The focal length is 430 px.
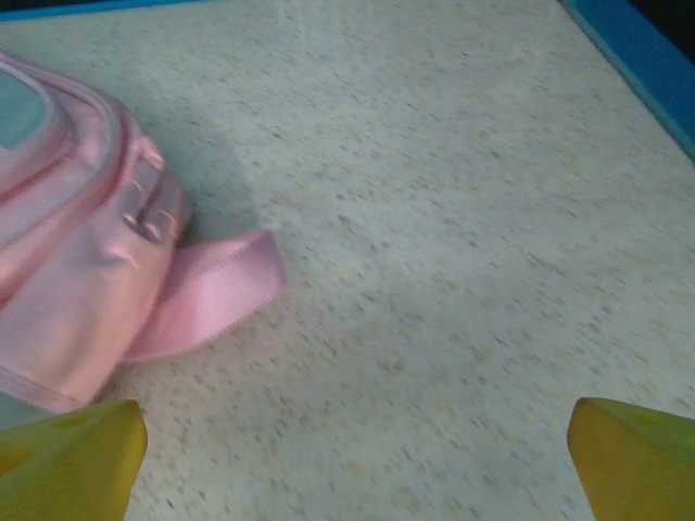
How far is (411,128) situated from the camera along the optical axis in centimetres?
27.3

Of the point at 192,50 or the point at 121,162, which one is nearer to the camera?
the point at 121,162

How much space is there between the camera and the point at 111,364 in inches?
6.14

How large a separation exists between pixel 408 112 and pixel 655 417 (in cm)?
24.2

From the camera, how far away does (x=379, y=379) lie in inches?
7.34

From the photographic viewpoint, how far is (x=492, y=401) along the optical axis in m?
0.180

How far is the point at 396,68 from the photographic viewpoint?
1.011 ft

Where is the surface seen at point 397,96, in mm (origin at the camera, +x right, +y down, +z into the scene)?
(34, -116, 291)

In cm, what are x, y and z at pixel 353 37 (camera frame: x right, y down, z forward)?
(0.3, -17.9, 33.2)

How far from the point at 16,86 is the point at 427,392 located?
23.2 cm

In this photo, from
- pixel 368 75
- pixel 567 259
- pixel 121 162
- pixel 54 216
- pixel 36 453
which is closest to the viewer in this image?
pixel 36 453

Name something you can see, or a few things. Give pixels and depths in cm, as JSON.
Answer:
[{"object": "student bag", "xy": [76, 250], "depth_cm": 15.8}, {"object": "pink strap", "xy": [212, 293], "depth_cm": 18.3}]

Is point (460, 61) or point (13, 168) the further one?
point (460, 61)

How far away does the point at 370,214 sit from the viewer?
0.773 feet

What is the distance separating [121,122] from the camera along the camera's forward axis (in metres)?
0.202

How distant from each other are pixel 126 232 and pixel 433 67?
245 millimetres

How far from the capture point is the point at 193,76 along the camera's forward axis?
0.308 metres

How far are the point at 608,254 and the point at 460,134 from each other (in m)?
0.112
